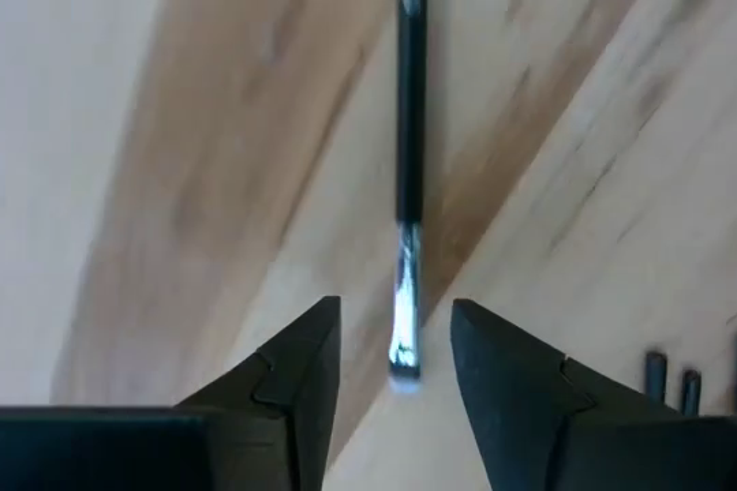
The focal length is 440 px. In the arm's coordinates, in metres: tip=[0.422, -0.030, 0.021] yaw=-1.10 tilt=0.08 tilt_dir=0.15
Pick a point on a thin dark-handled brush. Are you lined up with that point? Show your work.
Thin dark-handled brush: pixel (408, 150)
Where the gripper would land: (395, 314)
Gap right in the image ≈ 0.002 m
Gap up in the image ≈ 0.043 m
Image right, in the arm's axes = (cos(yaw), sin(yaw)) = (cos(-1.10), sin(-1.10)) = (0.454, -0.891)
Image up, in the arm's axes = (-sin(yaw), cos(yaw)) = (0.891, 0.454)
Move = gap right × image right + gap up × image up = 0.002 × (0.454, -0.891) + 0.043 × (0.891, 0.454) = (0.039, 0.018) m
Goal = tip + move = (0.422, -0.030) + (0.039, 0.018) = (0.461, -0.012) m
Length of the move = √(0.039² + 0.018²) = 0.043 m
Lined up (within 0.02 m)? 0.043 ≥ 0.02, so no
